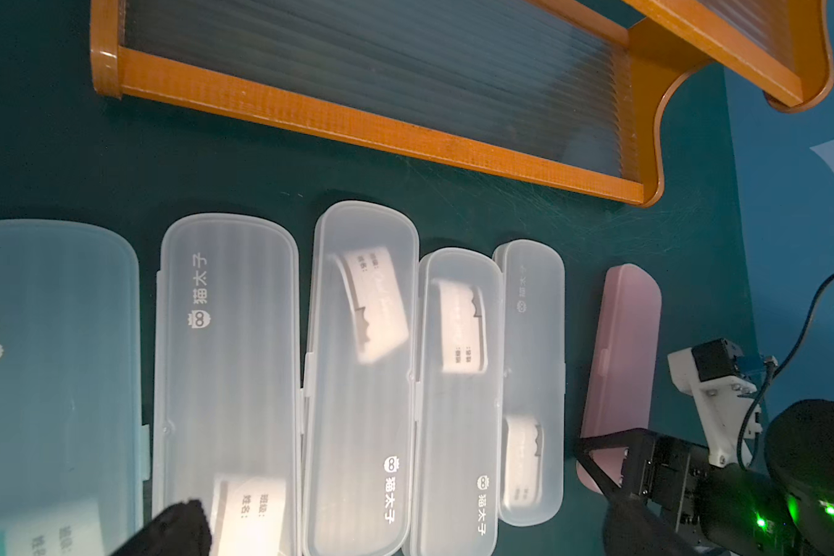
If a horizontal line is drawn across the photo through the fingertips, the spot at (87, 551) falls below it.
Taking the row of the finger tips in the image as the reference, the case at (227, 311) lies above it.
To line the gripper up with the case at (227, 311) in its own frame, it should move 10.0 cm left and 3.8 cm down.
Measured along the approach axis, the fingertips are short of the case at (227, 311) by 13.0 cm.
